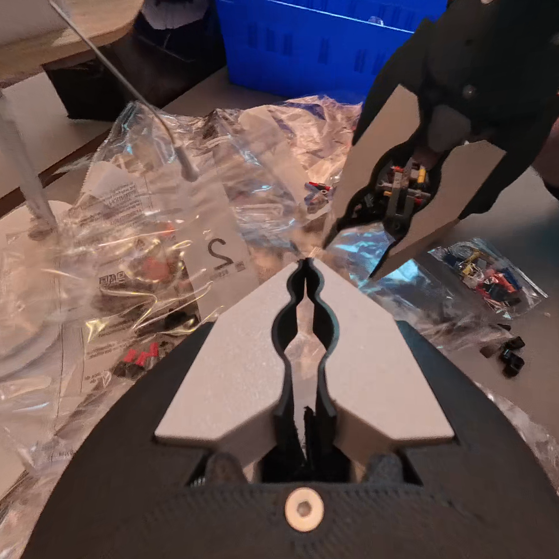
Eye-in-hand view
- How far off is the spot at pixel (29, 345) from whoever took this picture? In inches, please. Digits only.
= 8.6
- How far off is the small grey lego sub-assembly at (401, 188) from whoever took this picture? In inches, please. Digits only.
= 11.9
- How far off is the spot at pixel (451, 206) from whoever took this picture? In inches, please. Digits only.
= 6.8
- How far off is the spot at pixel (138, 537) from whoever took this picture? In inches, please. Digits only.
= 1.8
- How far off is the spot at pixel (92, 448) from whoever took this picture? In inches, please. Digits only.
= 2.5
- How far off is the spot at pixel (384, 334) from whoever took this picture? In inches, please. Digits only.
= 3.4
